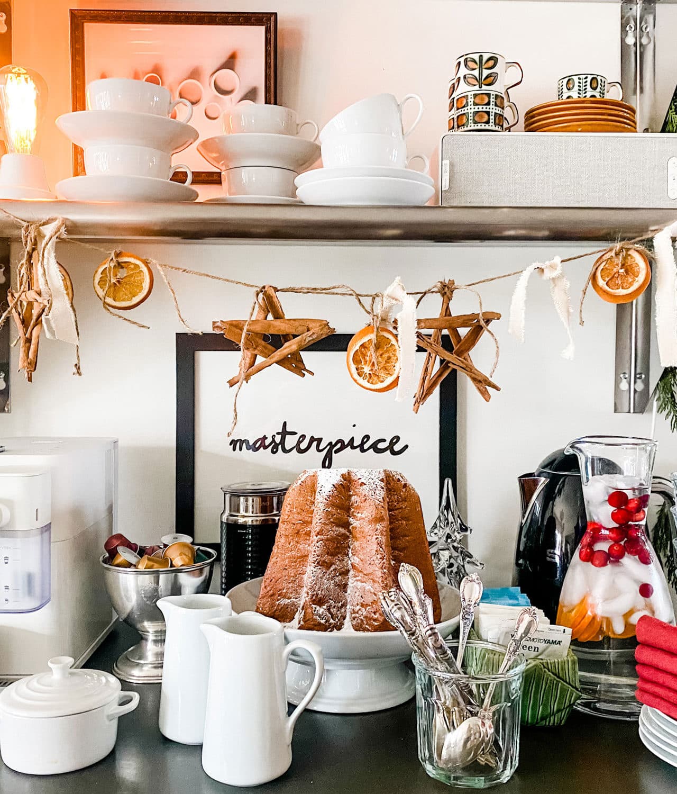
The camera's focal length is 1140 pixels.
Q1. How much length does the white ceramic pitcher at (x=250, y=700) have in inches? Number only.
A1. 5.7

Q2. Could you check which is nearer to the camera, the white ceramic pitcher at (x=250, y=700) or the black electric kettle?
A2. white ceramic pitcher

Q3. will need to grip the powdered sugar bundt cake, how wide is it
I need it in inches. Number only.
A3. 7.2

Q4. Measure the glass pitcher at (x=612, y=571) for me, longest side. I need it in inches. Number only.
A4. 10.4

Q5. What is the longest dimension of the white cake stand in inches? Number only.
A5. 8.0

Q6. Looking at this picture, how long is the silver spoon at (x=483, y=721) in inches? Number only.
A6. 6.0

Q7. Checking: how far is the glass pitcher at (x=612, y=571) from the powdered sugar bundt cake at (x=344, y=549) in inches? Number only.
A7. 10.1

